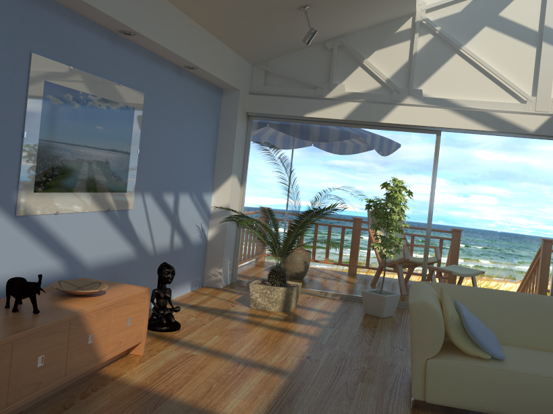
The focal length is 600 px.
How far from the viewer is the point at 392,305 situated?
5993 mm

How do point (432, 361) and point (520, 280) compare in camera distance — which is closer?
point (432, 361)

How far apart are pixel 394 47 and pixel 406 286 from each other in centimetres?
265

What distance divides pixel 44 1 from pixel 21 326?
73.8 inches

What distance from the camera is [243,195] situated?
23.0 ft

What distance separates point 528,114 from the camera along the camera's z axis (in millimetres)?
6233

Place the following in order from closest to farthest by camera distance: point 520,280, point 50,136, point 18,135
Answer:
point 18,135 → point 50,136 → point 520,280

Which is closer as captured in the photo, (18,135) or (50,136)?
(18,135)

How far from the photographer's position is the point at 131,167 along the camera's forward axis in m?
4.74

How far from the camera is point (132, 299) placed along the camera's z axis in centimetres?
384

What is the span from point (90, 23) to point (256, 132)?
3.19 metres

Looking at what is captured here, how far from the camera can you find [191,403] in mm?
3325

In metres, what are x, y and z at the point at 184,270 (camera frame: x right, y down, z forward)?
(-0.93, 0.64, 6.10)

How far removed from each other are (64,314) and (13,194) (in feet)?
2.57

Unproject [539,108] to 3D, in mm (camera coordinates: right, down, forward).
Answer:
(2749, -1037, 6150)

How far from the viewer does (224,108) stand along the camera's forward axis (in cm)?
660

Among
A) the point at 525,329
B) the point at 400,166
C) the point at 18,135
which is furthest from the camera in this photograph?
the point at 400,166

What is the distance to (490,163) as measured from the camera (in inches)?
494

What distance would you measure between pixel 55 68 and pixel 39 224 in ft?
3.14

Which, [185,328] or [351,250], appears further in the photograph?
[351,250]

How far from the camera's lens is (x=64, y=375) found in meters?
3.18

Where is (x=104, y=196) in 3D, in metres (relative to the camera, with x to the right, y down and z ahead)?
(-1.25, -0.08, 4.38)

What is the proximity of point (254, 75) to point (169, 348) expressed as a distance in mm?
3647
